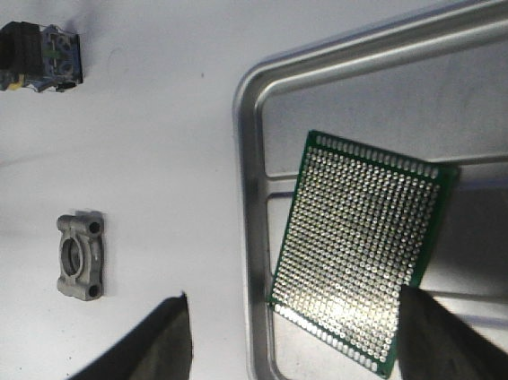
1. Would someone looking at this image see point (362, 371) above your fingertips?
no
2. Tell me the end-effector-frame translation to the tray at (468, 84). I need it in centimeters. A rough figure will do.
6 right; 6 up; 5 forward
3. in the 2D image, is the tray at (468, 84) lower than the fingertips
no
